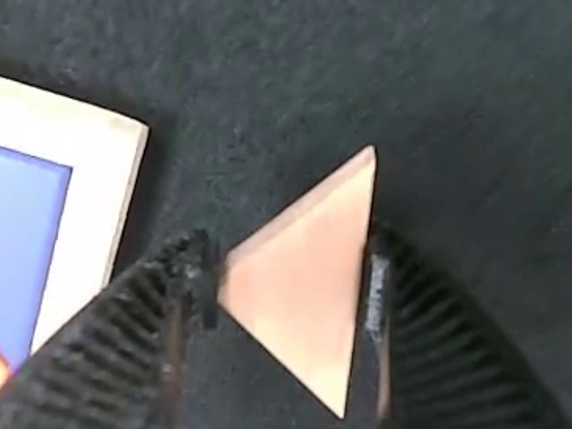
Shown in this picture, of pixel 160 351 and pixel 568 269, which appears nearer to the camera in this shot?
pixel 160 351

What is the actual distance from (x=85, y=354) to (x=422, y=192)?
0.07 metres

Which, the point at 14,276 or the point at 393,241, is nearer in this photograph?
the point at 393,241

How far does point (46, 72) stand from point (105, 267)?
41mm

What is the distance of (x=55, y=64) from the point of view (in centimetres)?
13.0

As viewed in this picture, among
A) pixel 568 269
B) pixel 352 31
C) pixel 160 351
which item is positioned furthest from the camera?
pixel 568 269

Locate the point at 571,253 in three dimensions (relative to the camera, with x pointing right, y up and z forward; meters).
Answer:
(0.058, -0.008, 0.146)

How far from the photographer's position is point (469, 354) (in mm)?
100

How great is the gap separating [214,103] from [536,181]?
2.55 inches

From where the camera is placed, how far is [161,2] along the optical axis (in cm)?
12.5

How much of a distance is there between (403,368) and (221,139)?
0.06 m

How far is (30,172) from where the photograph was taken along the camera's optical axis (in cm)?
13.8

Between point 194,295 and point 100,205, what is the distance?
0.122 feet

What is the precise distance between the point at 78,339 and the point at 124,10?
0.194ft

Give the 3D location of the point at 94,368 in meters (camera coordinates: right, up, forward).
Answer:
(-0.025, -0.020, 0.096)

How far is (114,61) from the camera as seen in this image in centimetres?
13.0

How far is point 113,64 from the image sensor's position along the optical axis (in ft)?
0.43

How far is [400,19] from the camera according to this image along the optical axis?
0.12 meters

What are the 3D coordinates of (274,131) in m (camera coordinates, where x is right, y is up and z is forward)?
(-0.002, 0.016, 0.135)

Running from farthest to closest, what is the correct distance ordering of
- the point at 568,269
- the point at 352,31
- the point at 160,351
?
the point at 568,269
the point at 352,31
the point at 160,351

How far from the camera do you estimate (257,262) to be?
0.415ft

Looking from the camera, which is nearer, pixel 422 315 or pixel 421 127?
pixel 422 315

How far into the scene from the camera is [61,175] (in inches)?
5.43
